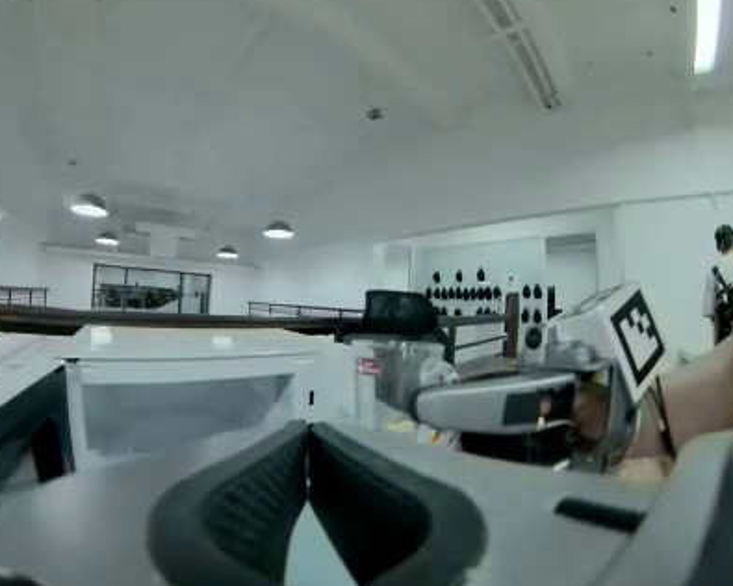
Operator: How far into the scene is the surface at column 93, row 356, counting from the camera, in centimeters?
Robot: 20.3 cm
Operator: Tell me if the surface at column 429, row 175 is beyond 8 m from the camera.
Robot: No
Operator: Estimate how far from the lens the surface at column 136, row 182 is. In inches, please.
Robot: 148.5 in
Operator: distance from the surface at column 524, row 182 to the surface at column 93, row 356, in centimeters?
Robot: 392.9 cm
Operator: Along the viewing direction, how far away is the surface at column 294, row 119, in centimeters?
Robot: 324.6 cm
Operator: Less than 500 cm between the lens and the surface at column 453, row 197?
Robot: Yes
